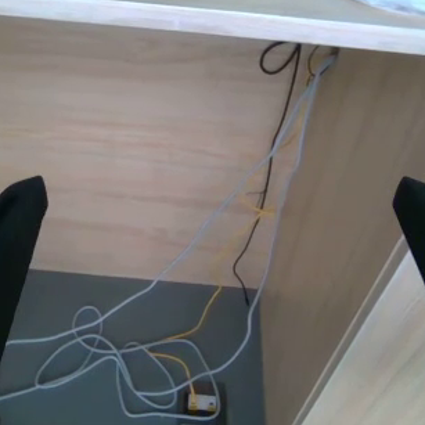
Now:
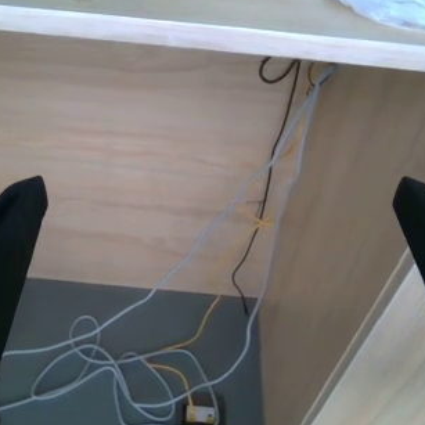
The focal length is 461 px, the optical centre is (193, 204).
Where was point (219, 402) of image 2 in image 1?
[220, 390]
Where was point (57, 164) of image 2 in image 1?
[60, 156]
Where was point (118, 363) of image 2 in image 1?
[120, 352]
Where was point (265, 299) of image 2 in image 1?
[265, 290]
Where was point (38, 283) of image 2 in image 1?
[41, 274]
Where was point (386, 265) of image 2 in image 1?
[382, 253]
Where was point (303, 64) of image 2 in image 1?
[303, 54]
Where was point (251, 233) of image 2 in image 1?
[252, 223]
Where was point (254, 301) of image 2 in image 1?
[254, 291]
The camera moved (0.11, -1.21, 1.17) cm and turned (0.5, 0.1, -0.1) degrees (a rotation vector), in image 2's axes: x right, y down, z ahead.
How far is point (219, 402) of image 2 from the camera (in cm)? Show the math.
In image 1: (220, 390)
Lens distortion: small
Without the rotation = (220, 390) rotated by (-0.5, -0.1, 0.1) degrees = (219, 395)
Disparity in y = 395 − 402 = -7 px, too small to triangulate
Depth ≈ 112.7 cm
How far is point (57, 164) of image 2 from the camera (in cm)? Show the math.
In image 1: (60, 156)
Lens distortion: small
Without the rotation = (60, 156) rotated by (-0.5, -0.1, 0.1) degrees = (59, 160)
Disparity in y = 160 − 164 = -4 px, too small to triangulate
Depth ≈ 104.5 cm
